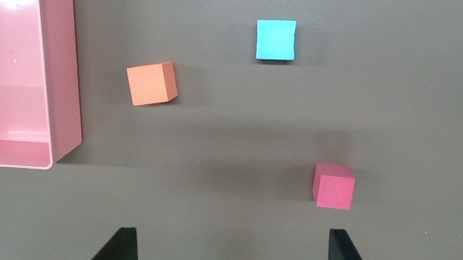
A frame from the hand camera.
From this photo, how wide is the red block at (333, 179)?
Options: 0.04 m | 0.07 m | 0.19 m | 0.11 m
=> 0.07 m
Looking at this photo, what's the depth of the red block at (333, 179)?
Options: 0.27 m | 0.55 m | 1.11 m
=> 0.55 m
